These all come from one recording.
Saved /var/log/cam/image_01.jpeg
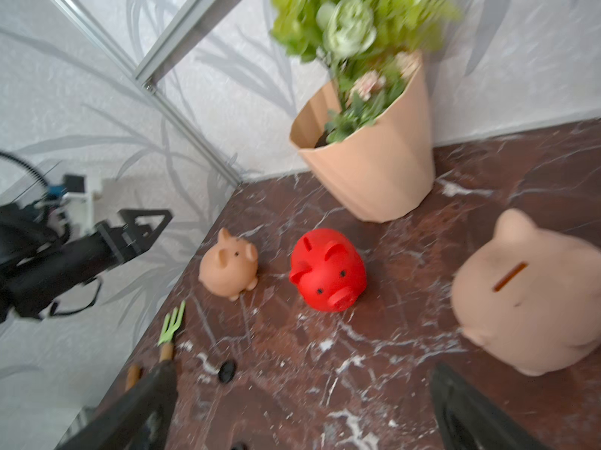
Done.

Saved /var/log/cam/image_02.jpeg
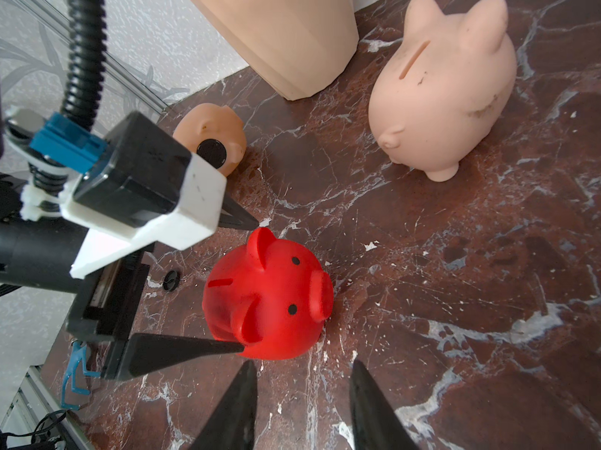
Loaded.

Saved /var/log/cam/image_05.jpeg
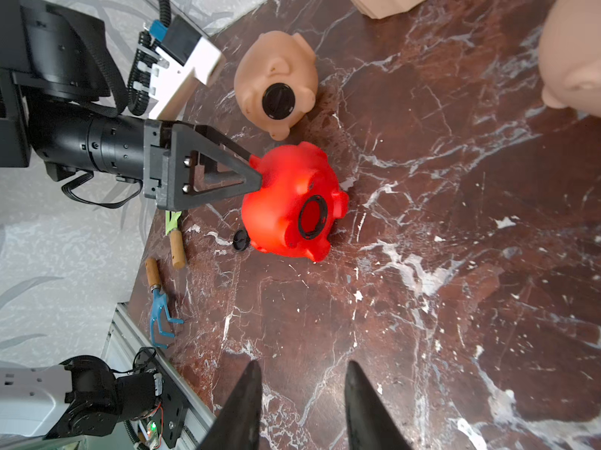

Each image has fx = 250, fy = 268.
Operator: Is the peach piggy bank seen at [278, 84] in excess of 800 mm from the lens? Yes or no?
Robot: No
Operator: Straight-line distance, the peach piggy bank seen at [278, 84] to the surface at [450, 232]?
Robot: Around 254 mm.
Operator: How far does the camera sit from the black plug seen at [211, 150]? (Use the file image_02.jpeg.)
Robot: 390 mm from the camera.
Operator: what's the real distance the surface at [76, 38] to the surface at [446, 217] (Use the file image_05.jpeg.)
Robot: About 347 mm.
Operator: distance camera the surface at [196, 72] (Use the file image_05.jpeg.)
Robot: Around 233 mm.
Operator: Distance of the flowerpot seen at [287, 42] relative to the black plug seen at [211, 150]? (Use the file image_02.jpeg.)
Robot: Somewhere around 176 mm.
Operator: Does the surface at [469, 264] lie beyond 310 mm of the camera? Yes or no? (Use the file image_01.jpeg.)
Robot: No
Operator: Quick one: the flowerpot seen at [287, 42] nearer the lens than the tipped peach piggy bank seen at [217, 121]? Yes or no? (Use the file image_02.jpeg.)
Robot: Yes
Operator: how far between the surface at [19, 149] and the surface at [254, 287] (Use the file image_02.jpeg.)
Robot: Looks like 138 mm.
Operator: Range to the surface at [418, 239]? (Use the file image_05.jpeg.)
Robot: 248 mm or so.
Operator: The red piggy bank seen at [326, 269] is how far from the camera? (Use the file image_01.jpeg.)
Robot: I'd say 324 mm.
